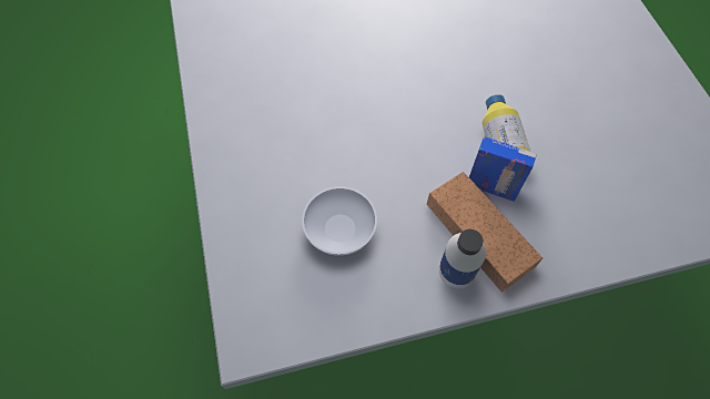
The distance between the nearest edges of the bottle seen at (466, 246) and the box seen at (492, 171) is 4 in.
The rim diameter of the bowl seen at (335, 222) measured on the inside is 4 in.
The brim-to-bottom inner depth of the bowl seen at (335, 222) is 1 in.
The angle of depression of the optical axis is 62°.
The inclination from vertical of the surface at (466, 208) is 90°.
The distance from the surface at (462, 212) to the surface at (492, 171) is 3 in.
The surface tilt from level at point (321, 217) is 30°.
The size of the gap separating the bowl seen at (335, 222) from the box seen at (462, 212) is 3 in.
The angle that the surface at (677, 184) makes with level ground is 0°.
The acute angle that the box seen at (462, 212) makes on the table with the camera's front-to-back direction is 35°.
